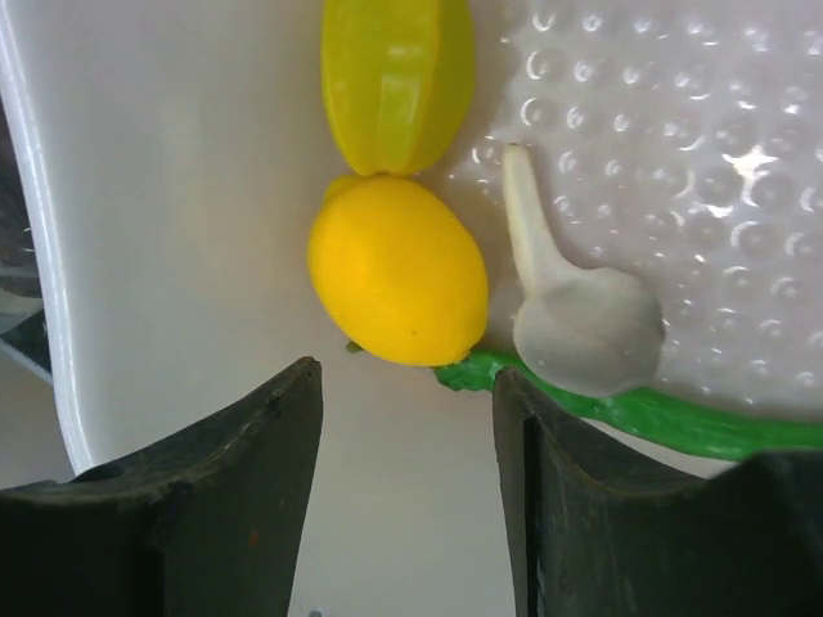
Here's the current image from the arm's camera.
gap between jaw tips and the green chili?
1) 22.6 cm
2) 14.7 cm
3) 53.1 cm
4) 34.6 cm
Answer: 2
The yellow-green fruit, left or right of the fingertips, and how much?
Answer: Left 0.4 cm.
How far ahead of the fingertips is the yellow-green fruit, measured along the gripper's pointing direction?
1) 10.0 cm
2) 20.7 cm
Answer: 1
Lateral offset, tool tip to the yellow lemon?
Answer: Left 0.5 cm.
